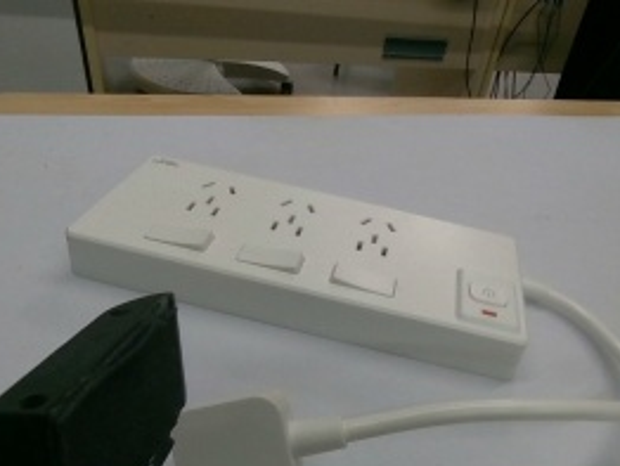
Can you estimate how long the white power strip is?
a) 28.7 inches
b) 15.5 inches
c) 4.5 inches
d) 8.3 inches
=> d
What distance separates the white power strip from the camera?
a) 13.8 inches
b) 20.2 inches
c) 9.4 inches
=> c
